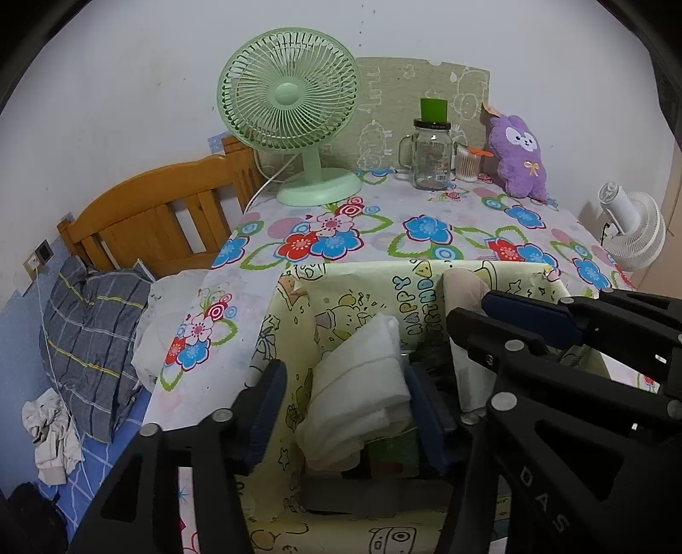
The yellow cartoon-print storage box seen at (294,324): more than 10 cm from the lens or not? (yes/no)

yes

Please tell me the depth of the spot at (217,421) as seen from the camera. Reply in plain English.

7.0 cm, roughly.

What's the front-to-back distance from the white folded cloth seen at (362,384) to the spot at (354,486), relative to the camera? Reply in plain English.

Close to 2.8 cm.

So is the spot at (411,507) further from the camera than 5.2 cm, would you say? (yes/no)

yes

Could you estimate how far the spot at (560,263) is from the camera? Reply in plain English.

The spot at (560,263) sits about 29.3 cm away.

